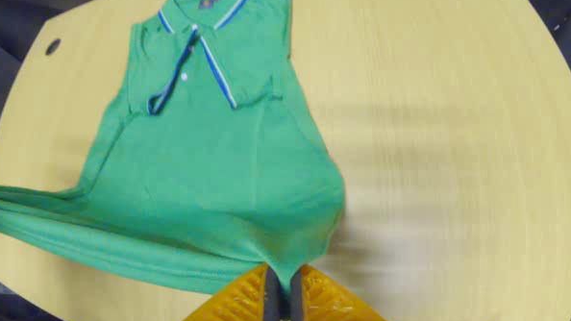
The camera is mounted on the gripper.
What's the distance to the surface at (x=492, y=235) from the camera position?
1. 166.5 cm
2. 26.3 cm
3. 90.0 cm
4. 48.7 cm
2.
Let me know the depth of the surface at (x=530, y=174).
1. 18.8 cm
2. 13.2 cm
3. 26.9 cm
3.
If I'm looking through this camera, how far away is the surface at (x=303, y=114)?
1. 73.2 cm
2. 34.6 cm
2.
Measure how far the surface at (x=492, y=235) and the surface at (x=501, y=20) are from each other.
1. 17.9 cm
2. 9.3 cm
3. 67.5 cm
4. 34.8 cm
4.
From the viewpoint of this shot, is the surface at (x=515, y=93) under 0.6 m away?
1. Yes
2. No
1.
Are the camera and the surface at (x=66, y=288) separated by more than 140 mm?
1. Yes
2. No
1.
